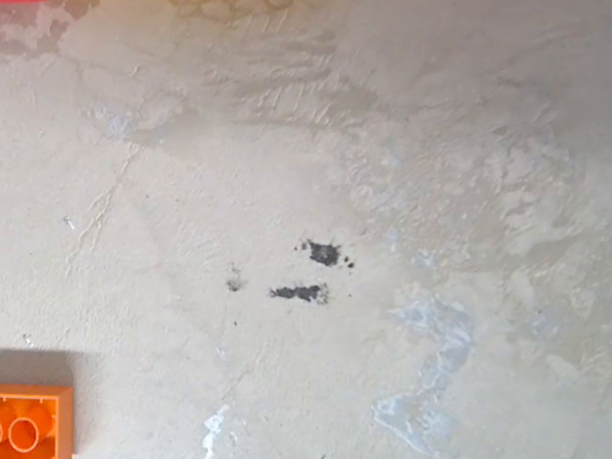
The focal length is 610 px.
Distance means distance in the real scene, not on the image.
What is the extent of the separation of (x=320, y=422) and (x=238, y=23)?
163 millimetres

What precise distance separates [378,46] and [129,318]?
0.498 feet

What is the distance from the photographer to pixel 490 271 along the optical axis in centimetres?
27.6

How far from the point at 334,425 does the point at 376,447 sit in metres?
0.018

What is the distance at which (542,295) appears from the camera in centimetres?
27.7

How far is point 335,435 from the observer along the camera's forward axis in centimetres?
26.9

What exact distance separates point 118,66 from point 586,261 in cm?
20.4

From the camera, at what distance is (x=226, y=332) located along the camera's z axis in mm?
266

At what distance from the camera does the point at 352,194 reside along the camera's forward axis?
272mm

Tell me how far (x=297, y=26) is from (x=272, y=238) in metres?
0.086

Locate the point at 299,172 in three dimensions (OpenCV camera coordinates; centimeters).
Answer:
(-0.5, -2.3, 27.1)

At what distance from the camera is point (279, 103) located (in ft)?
0.887

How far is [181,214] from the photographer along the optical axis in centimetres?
26.6

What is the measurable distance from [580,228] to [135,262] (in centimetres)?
17.8

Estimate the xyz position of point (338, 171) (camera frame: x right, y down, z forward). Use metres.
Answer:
(0.011, -0.023, 0.272)

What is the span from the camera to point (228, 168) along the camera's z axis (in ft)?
0.880

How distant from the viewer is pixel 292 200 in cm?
27.0

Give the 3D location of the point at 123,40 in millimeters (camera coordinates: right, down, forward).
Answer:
(-82, -80, 266)
